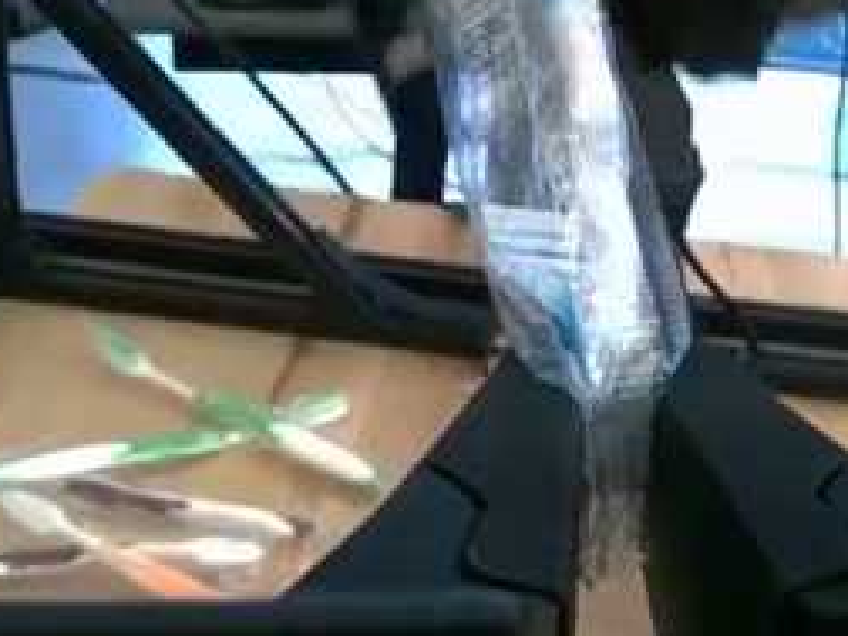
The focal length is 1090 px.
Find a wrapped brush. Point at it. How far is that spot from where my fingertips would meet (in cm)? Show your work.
Where the fingertips would meet: at (616, 359), depth ~ 10.9 cm
Wrapped brush: at (540, 210), depth ~ 10.5 cm
Ahead = object depth - fingertip depth = 10.5 - 10.9 = -0.4 cm
Right of the fingertips ~ -0.8 cm
Down from the fingertips ~ -1.5 cm
Distance = sqrt(ahead**2 + right**2 + down**2) = sqrt((-0.4)**2 + (-0.8)**2 + (-1.5)**2) = 1.7 cm
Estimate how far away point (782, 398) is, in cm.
63.9
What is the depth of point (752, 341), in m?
0.655
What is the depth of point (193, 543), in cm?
47.0
